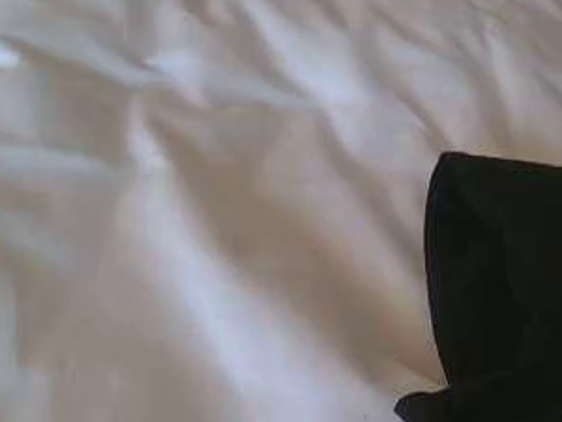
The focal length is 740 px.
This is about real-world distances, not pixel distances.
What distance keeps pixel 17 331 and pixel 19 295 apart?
1.7 cm

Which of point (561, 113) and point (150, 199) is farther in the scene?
point (561, 113)

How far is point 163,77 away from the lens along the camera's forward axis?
15.30 inches

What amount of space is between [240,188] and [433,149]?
0.319 feet

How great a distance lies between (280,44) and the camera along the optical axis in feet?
1.375

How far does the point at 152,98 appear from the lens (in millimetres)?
375

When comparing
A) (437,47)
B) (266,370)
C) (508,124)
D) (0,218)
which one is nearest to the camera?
(266,370)

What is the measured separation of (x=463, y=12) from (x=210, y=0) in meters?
0.148

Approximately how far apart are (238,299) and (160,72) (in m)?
0.156

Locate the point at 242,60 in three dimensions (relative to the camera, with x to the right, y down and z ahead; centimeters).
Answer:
(-1.8, -7.7, 40.4)

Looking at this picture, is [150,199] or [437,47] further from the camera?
[437,47]

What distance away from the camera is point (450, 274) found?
285 millimetres

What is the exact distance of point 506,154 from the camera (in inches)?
14.19

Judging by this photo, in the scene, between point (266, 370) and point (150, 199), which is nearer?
point (266, 370)

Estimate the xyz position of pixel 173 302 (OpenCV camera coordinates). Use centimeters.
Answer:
(-3.9, 3.4, 27.9)

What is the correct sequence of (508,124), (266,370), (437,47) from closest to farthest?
1. (266,370)
2. (508,124)
3. (437,47)

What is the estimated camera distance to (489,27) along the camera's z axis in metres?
0.434

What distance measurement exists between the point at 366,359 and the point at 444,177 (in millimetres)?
96

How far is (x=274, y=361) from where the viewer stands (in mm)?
259

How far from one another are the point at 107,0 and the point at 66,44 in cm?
4.7

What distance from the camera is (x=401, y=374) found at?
0.261 metres

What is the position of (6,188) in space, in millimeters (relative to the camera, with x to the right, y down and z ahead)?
(-108, -8, 317)

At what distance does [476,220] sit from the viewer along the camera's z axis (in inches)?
12.13
